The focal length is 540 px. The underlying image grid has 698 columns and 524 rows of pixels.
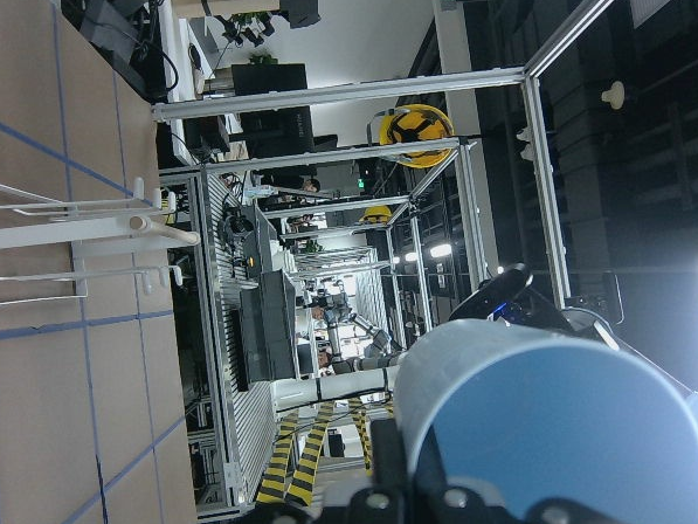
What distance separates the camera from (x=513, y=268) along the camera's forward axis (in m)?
0.487

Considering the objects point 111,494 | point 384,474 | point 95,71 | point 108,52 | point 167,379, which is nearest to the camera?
point 384,474

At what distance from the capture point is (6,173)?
633 millimetres

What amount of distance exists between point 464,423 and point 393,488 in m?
0.086

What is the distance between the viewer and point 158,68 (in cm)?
126.5

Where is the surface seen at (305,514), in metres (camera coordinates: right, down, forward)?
(-0.009, 0.051, 0.111)

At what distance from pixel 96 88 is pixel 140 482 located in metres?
0.683

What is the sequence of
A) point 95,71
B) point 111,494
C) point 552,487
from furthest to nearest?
point 95,71, point 111,494, point 552,487

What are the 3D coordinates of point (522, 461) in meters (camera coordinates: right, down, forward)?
(0.062, 0.071, 0.192)

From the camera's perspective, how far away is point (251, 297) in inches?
77.50

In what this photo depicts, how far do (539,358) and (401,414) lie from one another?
0.055 metres

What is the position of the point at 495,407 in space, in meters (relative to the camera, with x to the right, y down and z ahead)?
(0.053, 0.053, 0.195)

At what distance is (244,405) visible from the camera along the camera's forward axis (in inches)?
79.96

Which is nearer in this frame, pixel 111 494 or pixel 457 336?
pixel 457 336

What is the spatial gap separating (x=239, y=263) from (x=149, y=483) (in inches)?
49.99

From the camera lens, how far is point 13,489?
57.1cm

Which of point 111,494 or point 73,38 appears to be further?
point 73,38

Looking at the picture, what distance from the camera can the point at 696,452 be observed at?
0.150 meters

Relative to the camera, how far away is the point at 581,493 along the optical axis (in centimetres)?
17.6

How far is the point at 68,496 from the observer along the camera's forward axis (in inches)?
26.92

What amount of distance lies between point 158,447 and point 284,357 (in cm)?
90.4

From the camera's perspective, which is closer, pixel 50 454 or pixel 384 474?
pixel 384 474

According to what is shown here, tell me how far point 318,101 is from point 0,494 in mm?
992
